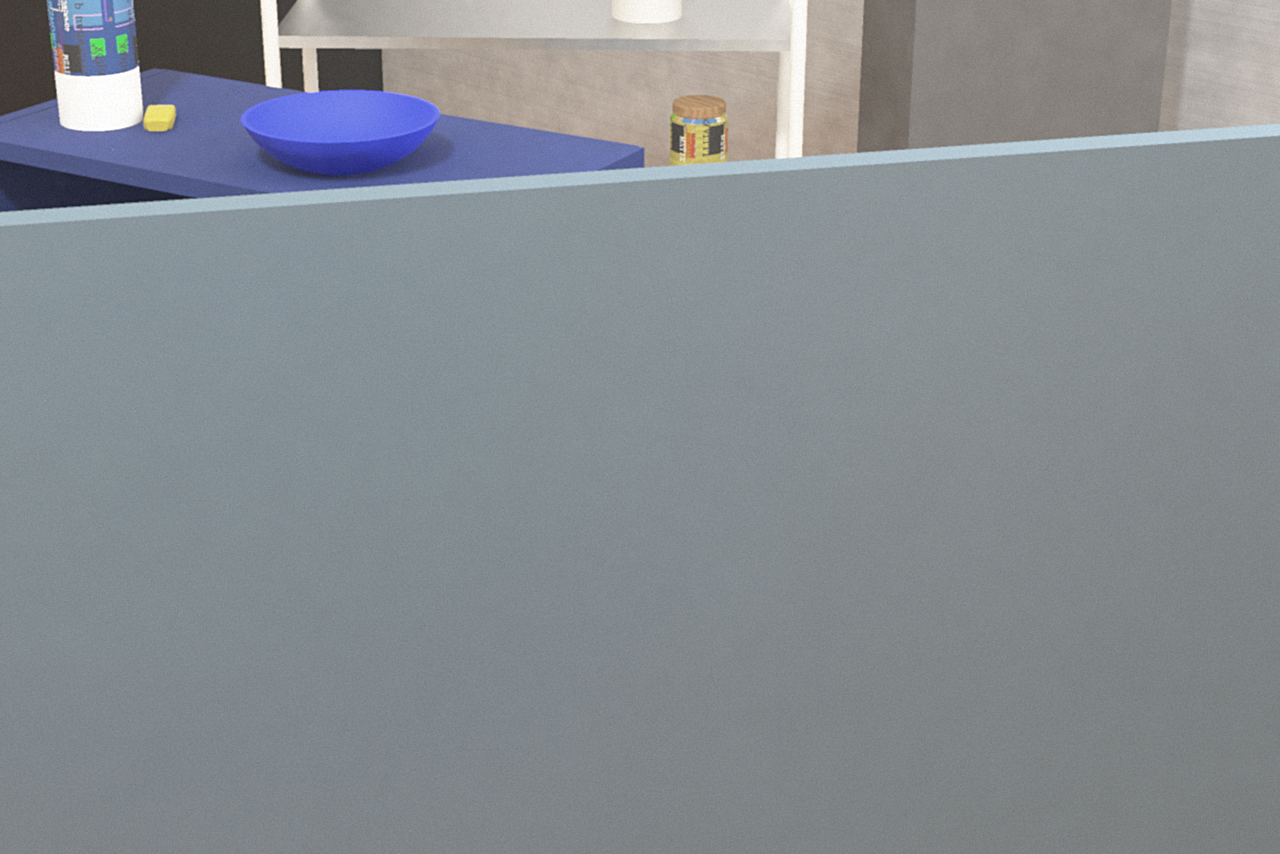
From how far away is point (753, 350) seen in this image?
1.034 meters

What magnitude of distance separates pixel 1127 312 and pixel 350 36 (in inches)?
65.33

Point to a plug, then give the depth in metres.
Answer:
(159, 118), 1.540 metres

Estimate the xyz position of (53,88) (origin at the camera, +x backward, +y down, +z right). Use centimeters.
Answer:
(-483.9, -77.2, -133.8)

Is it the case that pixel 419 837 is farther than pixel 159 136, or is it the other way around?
pixel 159 136

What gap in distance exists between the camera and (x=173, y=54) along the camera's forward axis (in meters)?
5.035

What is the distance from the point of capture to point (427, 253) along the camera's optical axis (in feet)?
3.190

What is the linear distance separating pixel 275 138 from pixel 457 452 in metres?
0.470

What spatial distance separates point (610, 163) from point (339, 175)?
7.35 inches

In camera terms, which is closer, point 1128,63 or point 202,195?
point 202,195

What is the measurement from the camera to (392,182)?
1.431 metres

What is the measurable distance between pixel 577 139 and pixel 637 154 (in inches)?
2.09

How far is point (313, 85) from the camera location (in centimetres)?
285.9

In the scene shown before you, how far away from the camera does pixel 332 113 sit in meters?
1.517

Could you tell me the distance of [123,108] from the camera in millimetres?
1549

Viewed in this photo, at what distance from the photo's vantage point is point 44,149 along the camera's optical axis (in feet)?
4.922

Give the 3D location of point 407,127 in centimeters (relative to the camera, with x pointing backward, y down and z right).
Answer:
(-149.8, -21.1, -16.4)

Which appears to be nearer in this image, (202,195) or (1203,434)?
(1203,434)
